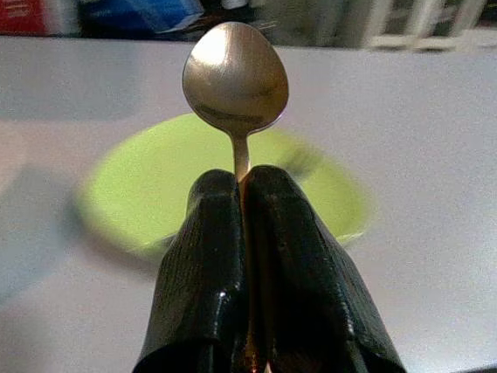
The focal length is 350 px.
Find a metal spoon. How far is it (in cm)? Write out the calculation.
Location: (233, 73)
Opposite edges: (204, 119), (283, 68)
Span in pixels = √((283 − 204)² + (119 − 68)²) = 94 px
Real span ≈ 3.5 cm
Distance = focal length × real span / span in pixels = 350 × 3.5 / 94 = 13.0 cm
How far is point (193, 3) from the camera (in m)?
0.96
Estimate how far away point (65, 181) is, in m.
0.31
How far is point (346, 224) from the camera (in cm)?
27.4
